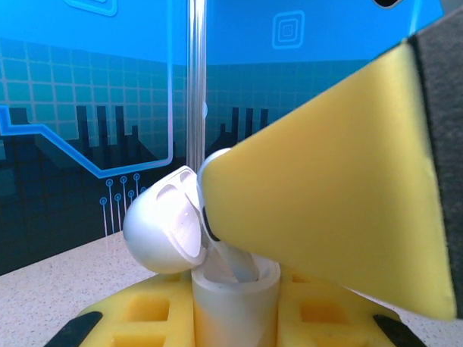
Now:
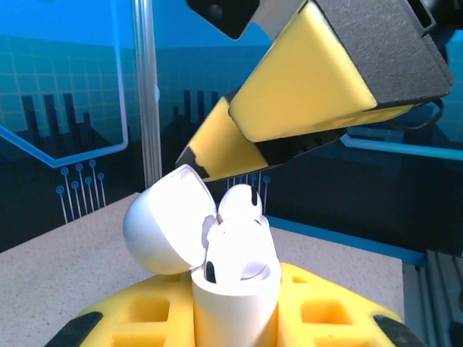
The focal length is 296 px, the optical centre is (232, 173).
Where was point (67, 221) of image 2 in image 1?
[107, 234]
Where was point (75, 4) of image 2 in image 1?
[134, 21]
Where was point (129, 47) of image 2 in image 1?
[181, 63]
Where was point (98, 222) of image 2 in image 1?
hidden
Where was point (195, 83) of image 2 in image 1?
[244, 101]
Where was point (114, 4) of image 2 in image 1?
[170, 23]
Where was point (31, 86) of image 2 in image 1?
[86, 97]
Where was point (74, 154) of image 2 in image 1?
[120, 166]
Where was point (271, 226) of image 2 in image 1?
hidden
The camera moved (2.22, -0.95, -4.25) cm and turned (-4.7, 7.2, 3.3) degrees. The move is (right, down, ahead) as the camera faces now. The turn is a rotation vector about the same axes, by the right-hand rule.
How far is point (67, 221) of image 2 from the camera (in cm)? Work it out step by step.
In image 1: (107, 234)
Lens distortion: small
Without the rotation = (107, 234) rotated by (4.7, -7.2, -3.3) degrees = (66, 221)
Parallax in x = 66 − 67 = -1 px, too small to triangulate
Depth by eye ≈ 69.8 cm
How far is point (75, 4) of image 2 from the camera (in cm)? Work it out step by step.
In image 1: (134, 21)
Lens distortion: small
Without the rotation = (134, 21) rotated by (4.7, -7.2, -3.3) degrees = (74, -13)
Parallax in y = -13 − 4 = -17 px
Pixels from centre = -13 − 173 = -186 px
Depth = (focal length × move down − pixels from centre × move ahead) / parallax = (296 × (-0.95) − (-186) × (-4.25)) / (-17) = (-281.2 − 790.5) / (-17) = -1071.7 / (-17) = 63.0 cm
